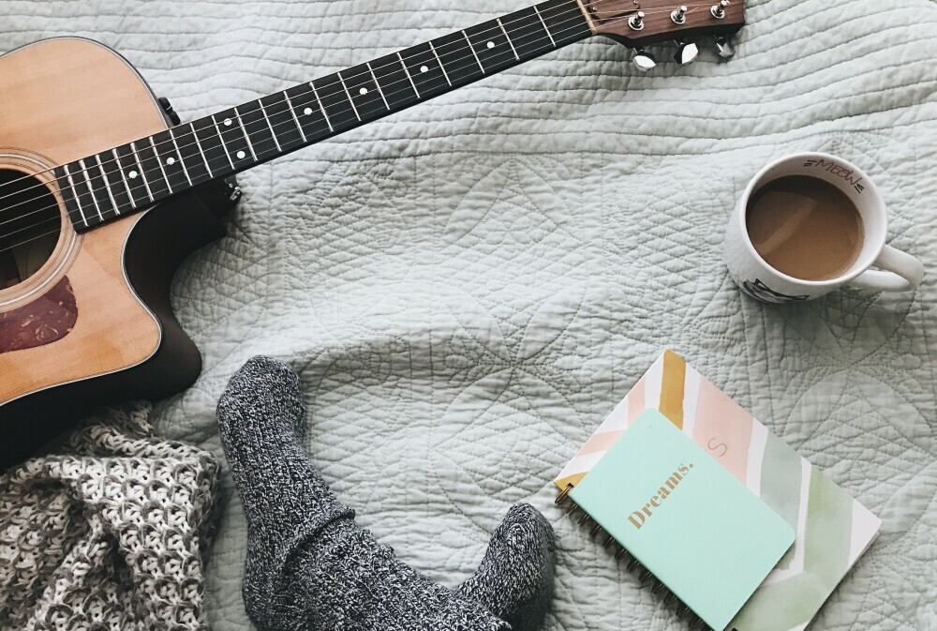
Input: Is the breadth of the mug handle at pixel (891, 272) smaller than 5.8 cm? Return a boolean.
Output: True
Input: How much jaw opening does the white ceramic mug at pixel (868, 258) require in centimetres?
Output: I'd estimate 10 cm.
Input: What does the guitar fret at pixel (75, 195) measure lengthwise in centimetres?
Output: About 5 cm.
